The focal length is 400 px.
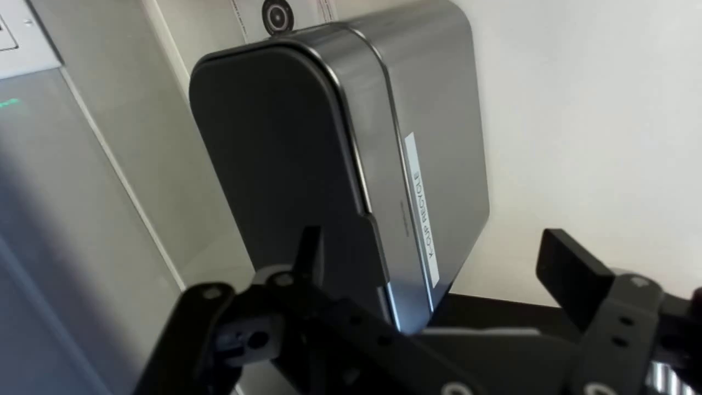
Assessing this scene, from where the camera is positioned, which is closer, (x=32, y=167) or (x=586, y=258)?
(x=586, y=258)

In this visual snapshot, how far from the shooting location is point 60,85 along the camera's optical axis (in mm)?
337

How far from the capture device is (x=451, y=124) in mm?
318

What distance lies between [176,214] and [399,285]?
10.72 inches

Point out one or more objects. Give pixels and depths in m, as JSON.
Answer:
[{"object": "bin", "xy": [442, 109], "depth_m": 0.302}]

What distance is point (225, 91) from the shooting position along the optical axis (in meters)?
0.23

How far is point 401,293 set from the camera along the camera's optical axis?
0.26m

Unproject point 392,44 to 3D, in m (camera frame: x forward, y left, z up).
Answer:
(0.244, -0.023, 0.094)

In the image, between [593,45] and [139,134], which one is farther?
[139,134]

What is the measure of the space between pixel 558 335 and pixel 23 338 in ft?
1.57

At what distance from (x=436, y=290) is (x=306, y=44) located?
200 millimetres

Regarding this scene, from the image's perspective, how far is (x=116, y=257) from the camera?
37.1 centimetres

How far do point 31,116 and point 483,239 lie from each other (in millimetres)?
433

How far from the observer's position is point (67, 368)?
0.34 metres

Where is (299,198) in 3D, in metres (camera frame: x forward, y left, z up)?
(0.243, 0.033, 0.000)

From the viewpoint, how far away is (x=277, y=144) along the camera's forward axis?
23.1 centimetres

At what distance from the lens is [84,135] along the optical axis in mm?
351

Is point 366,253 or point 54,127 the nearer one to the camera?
point 366,253
